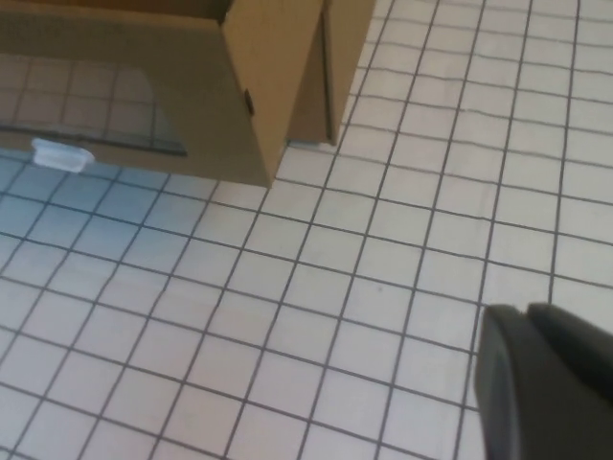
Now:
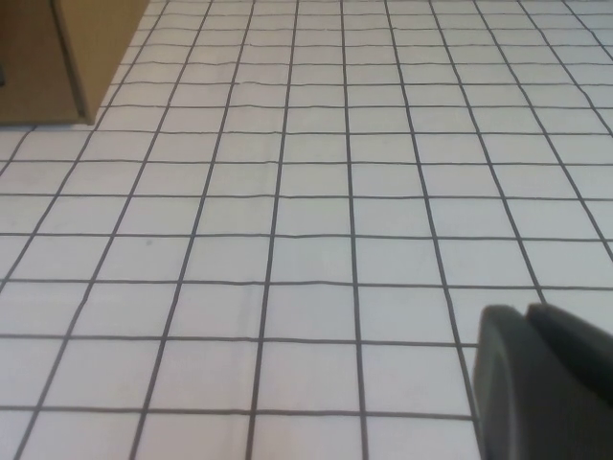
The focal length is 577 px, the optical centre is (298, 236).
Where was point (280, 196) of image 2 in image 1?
[489, 261]
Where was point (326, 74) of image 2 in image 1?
[549, 108]
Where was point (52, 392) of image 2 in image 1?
[318, 410]
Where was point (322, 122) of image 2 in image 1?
[537, 175]
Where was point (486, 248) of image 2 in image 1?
out of view
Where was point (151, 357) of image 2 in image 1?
[383, 401]
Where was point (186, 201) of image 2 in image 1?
[409, 250]
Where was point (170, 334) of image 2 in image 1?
[396, 383]
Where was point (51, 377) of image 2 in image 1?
[316, 397]
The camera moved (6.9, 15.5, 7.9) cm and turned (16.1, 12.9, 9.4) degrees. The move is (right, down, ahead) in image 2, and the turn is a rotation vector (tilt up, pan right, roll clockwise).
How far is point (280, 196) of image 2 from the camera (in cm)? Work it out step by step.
Match in image 1: (489, 261)
Lens distortion: small
With the camera's turn undone = (489, 261) rotated by (-16.1, -12.9, -9.4) degrees = (373, 403)
Parallax in y = 403 - 196 = 207 px
Pixels from centre = 403 - 236 = 167 px
Depth = (focal length * move down - pixels from centre * move ahead) / parallax = (577 * 15.5 - 167 * 7.9) / 207 = (8943.5 - 1319.3) / 207 = 7624.2 / 207 = 36.8 cm
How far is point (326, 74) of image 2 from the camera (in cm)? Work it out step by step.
Match in image 1: (549, 108)
Lens distortion: small
With the camera's turn undone = (549, 108) rotated by (-16.1, -12.9, -9.4) degrees = (392, 250)
Parallax in y = 250 - 74 = 176 px
Pixels from centre = 250 - 236 = 14 px
Depth = (focal length * move down - pixels from centre * move ahead) / parallax = (577 * 15.5 - 14 * 7.9) / 176 = (8943.5 - 110.6) / 176 = 8832.9 / 176 = 50.2 cm
